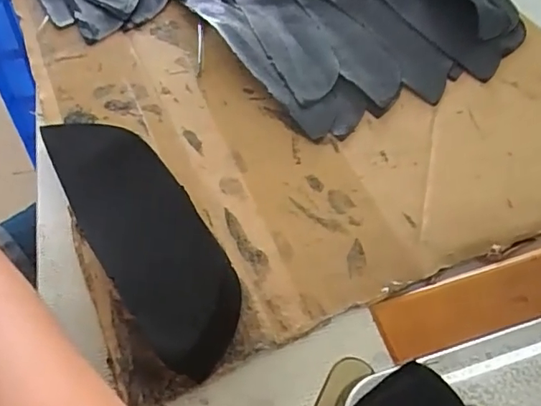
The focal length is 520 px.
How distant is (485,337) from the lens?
227 mm

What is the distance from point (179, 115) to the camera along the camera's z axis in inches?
12.54

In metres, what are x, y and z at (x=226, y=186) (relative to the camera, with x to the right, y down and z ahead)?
(-0.024, -0.009, 0.283)

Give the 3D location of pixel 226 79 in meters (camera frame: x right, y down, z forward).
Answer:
(-0.029, -0.081, 0.344)

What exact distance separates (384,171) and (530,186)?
8.0 centimetres

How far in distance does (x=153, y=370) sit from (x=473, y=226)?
0.568ft

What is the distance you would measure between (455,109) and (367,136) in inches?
2.51

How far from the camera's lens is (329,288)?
24.6cm

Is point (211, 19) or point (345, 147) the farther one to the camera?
point (211, 19)

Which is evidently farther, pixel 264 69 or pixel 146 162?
pixel 264 69

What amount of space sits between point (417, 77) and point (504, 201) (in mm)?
107

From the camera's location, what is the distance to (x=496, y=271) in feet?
0.820

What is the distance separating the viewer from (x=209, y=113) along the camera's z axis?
321 millimetres

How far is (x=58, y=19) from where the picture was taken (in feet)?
1.211

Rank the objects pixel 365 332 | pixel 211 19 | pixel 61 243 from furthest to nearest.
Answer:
pixel 211 19
pixel 61 243
pixel 365 332

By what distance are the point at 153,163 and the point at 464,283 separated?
16.4 cm

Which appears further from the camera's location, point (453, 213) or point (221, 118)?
point (221, 118)

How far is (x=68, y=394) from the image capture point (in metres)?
0.167

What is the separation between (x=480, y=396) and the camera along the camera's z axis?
8.06 inches

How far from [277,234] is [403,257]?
0.210 ft

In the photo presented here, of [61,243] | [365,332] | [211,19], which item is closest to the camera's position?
[365,332]

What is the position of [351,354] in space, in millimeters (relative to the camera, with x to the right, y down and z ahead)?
(36, 68, 233)

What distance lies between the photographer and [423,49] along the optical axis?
362 millimetres
